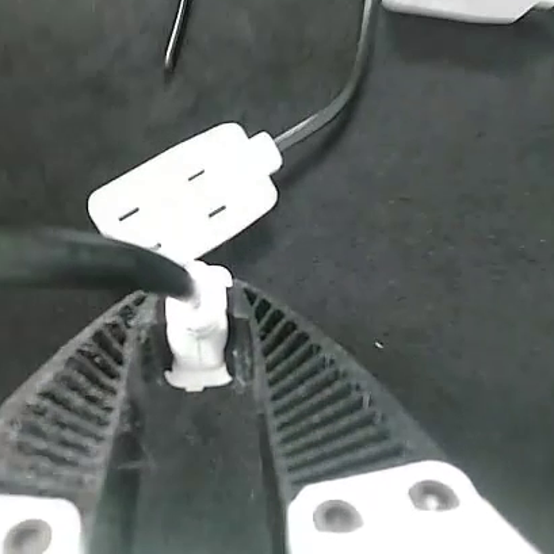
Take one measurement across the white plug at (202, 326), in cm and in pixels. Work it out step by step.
Actual span ≈ 1.2 cm
Endpoints: (166, 326), (227, 326)
Span in the image = 227 - 166 = 61 px
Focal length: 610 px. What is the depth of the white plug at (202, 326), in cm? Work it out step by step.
Depth = focal length · actual span / span in the image = 610 · 1.2 / 61 = 12.0 cm
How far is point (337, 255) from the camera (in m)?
0.20
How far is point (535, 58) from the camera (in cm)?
21.7
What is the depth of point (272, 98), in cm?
20.7
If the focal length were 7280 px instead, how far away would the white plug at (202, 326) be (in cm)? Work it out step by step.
Depth = focal length · actual span / span in the image = 7280 · 1.2 / 61 = 143.2 cm
